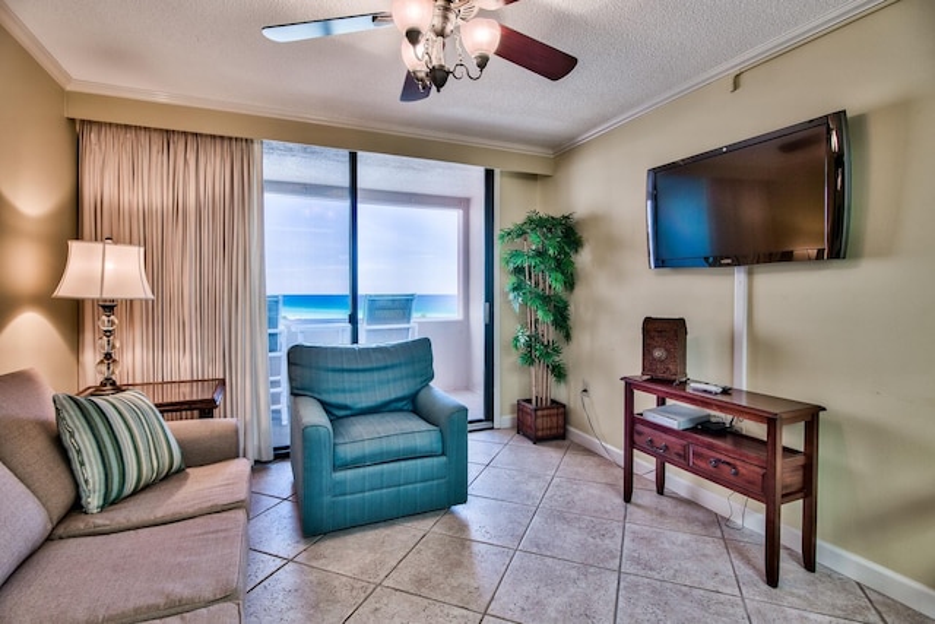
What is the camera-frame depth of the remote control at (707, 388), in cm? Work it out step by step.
Edge pixels: (687, 385), (728, 391)
Physical size across the view ≈ 20.7 cm
Size in pixels = sqrt((728 - 687)^2 + (391 - 385)^2) = 41 px
Focal length ≈ 450 px
Depth = focal length * physical size / size in pixels = 450 * 20.7 / 41 = 227.2 cm
